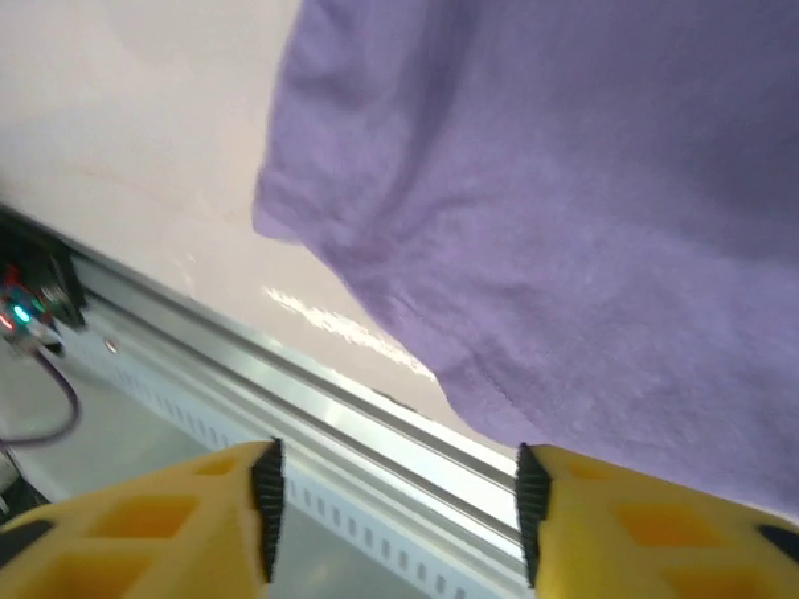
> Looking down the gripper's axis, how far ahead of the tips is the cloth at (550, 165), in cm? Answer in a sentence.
Ignoring sideways offset, the cloth at (550, 165) is ahead of the fingertips along the gripper's pointing direction by 6.5 centimetres.
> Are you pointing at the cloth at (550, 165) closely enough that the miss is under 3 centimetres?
no
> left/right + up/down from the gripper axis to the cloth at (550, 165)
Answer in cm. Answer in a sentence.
To center the cloth at (550, 165) on the tool axis, the gripper moves 3.8 centimetres to the right and 3.9 centimetres up.
